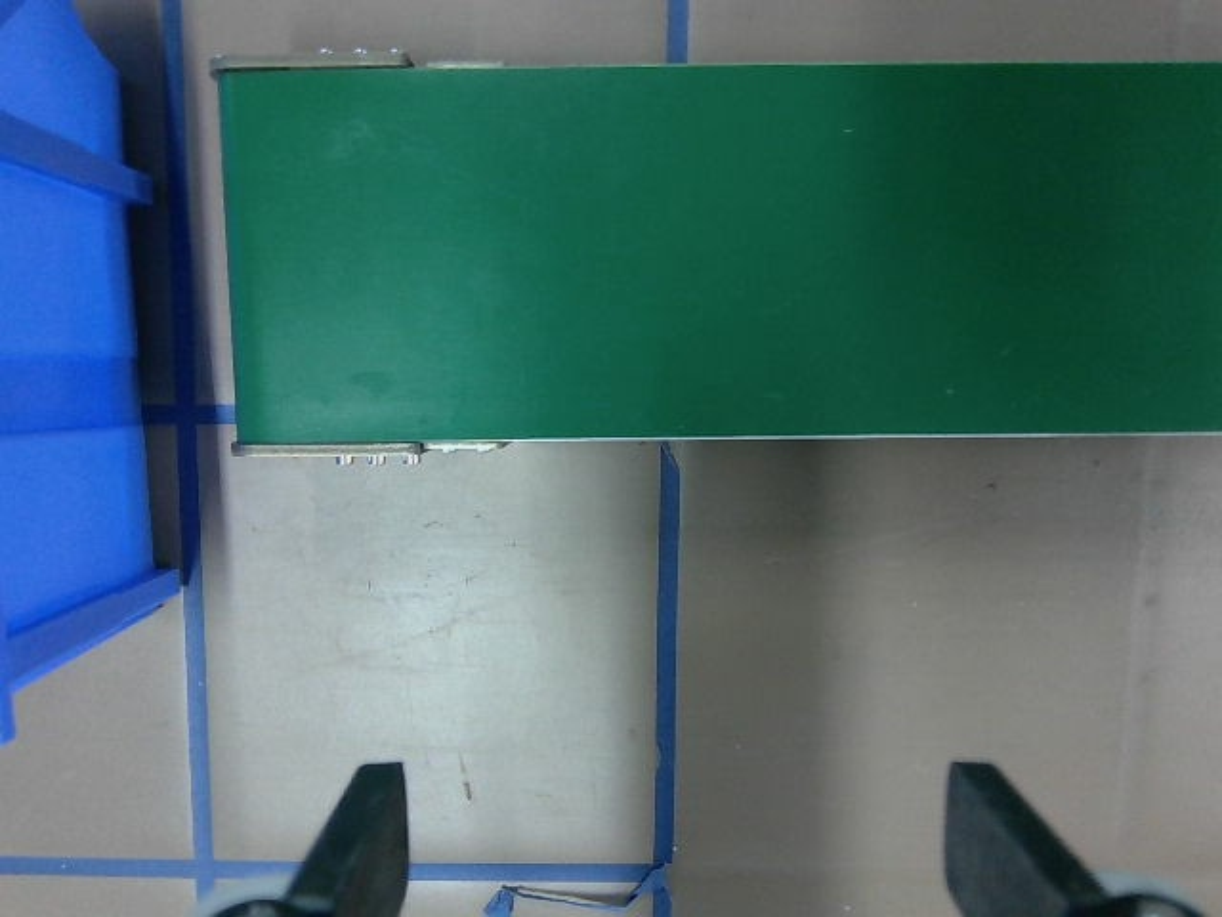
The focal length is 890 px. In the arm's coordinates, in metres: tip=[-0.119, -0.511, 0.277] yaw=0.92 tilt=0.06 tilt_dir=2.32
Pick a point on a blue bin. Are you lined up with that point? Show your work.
Blue bin: at (79, 577)
Spot straight below the gripper: (640, 543)
Gap right in the image ~ -0.242 m
Gap up in the image ~ 0.002 m
Image right, in the arm's axes = (cos(yaw), sin(yaw)) = (cos(0.92), sin(0.92)) = (0.606, 0.796)
Image up, in the arm's axes = (-sin(yaw), cos(yaw)) = (-0.796, 0.606)
Move = gap right * image right + gap up * image up = -0.242 * (0.606, 0.796) + 0.002 * (-0.796, 0.606) = (-0.148, -0.191) m
Target = tip + move = (-0.119, -0.511) + (-0.148, -0.191) = (-0.267, -0.702) m
Length of the move = sqrt((-0.148)**2 + (-0.191)**2) = 0.242 m
Lined up (within 0.02 m)? 0.242 >= 0.02, so no
